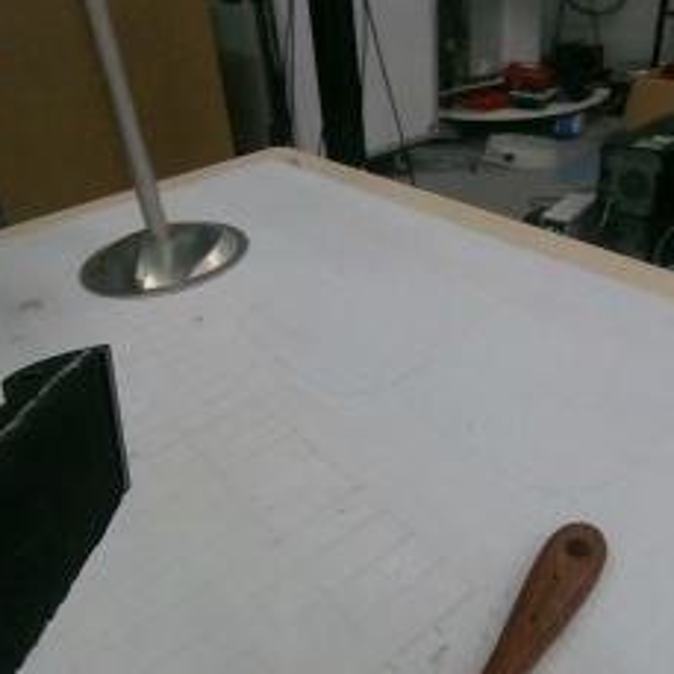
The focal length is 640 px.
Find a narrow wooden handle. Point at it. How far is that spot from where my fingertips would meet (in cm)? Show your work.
Where the fingertips would meet: at (406, 380), depth ≈ 11.2 cm
Narrow wooden handle: at (566, 569), depth ≈ 25.0 cm
Ahead = object depth − fingertip depth = 25.0 − 11.2 = 13.8 cm
Right of the fingertips ≈ 7.4 cm
Down from the fingertips ≈ 8.2 cm
Distance = √(ahead² + right² + down²) = √(13.8² + 7.4² + 8.2²) = 17.7 cm
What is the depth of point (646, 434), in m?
0.33
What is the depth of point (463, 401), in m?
0.36
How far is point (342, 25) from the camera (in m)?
1.46
